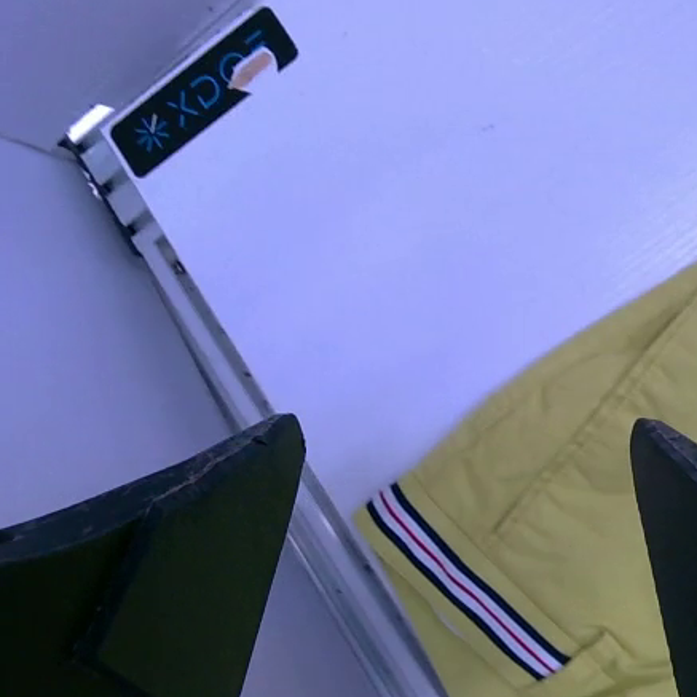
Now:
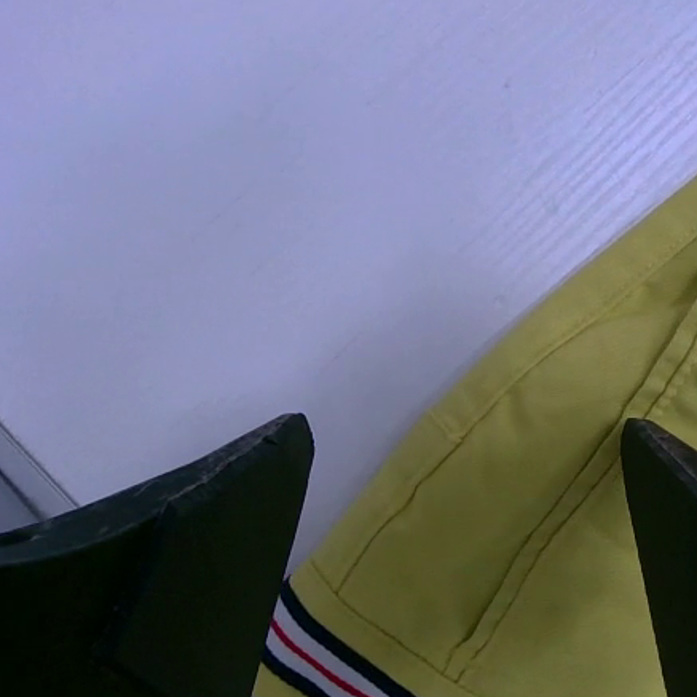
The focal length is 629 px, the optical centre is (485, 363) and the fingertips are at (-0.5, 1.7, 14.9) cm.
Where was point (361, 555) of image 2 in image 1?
[443, 470]
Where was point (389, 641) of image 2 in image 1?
[450, 522]
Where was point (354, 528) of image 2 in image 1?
[441, 454]
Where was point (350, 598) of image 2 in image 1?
[432, 494]
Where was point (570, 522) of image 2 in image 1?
[566, 466]
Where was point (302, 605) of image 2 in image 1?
[403, 494]
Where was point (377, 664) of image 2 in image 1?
[439, 534]
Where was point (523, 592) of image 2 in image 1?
[535, 504]
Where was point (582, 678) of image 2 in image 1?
[557, 562]
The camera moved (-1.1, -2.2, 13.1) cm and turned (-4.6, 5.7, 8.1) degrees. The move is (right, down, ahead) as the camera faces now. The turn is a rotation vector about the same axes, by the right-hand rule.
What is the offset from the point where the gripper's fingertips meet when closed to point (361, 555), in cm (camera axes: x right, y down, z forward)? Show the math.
In image 1: (443, 470)
Lens distortion: small
Without the rotation = (443, 470) rotated by (4.6, -5.7, -8.1) degrees = (393, 429)
Disparity in y = 429 - 555 = -126 px
Pixels from centre = 429 - 363 = 66 px
Depth = (focal length × move down - pixels from centre × move ahead) / disparity = (629 × (-2.2) - 66 × 13.1) / (-126) = (-1383.8 - 864.6) / (-126) = -2248.4 / (-126) = 17.8 cm
Right of the camera = (x - centre x) × depth / focal length = (361 - 485) × 17.8 / 629 = -3.5 cm
Down from the camera = (y - centre y) × depth / focal length = (555 - 363) × 17.8 / 629 = 5.4 cm
From the fingertips = (right, down, depth) - fingertips = (-3.5, 5.4, 17.8) - (-0.5, 1.7, 14.9) = (-3.0, 3.7, 2.9) cm
Between the fingers? no
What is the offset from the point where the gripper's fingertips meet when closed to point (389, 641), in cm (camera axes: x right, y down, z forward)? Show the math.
In image 1: (450, 522)
Lens distortion: small
Without the rotation = (450, 522) rotated by (4.6, -5.7, -8.1) degrees = (407, 478)
Disparity in y = 478 - 641 = -163 px
Pixels from centre = 478 - 363 = 115 px
Depth = (focal length × move down - pixels from centre × move ahead) / disparity = (629 × (-2.2) - 115 × 13.1) / (-163) = (-1383.8 - 1506.5) / (-163) = -2890.3 / (-163) = 17.7 cm
Right of the camera = (x - centre x) × depth / focal length = (389 - 485) × 17.7 / 629 = -2.7 cm
Down from the camera = (y - centre y) × depth / focal length = (641 - 363) × 17.7 / 629 = 7.8 cm
From the fingertips = (right, down, depth) - fingertips = (-2.7, 7.8, 17.7) - (-0.5, 1.7, 14.9) = (-2.2, 6.1, 2.8) cm
Between the fingers? no
